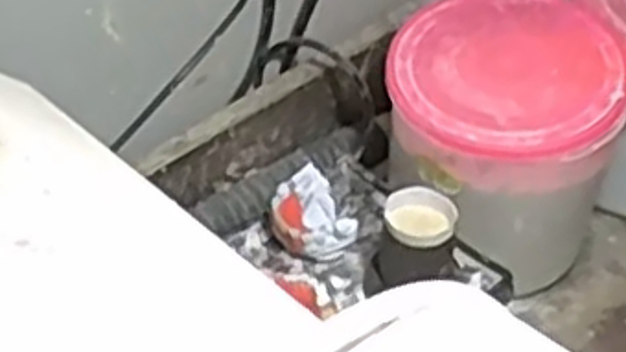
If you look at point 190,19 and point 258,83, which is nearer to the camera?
point 190,19

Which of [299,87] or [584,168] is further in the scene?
[299,87]

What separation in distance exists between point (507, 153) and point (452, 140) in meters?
0.035

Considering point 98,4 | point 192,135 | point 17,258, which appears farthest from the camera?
point 192,135

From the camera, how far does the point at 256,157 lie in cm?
84.3

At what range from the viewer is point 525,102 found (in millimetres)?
724

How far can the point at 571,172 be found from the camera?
722mm

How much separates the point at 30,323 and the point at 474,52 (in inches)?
17.35

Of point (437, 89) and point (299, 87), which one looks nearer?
point (437, 89)

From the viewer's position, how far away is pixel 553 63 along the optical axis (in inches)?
29.33

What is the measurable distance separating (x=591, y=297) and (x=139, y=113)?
349 millimetres

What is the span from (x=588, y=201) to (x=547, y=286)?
0.069 meters

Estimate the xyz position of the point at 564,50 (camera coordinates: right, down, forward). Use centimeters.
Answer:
(16.5, -8.2, 75.2)

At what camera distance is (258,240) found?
738 millimetres

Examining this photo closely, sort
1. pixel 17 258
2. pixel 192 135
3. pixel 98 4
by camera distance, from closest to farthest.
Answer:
pixel 17 258, pixel 98 4, pixel 192 135

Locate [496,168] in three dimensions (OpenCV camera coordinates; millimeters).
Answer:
(114, -5, 712)

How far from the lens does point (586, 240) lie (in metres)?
0.852

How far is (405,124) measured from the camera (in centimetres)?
74.4

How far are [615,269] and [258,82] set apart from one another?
296mm

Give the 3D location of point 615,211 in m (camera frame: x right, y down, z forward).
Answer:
(0.228, 0.026, 0.864)

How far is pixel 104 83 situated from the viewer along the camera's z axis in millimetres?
734

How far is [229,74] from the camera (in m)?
0.816
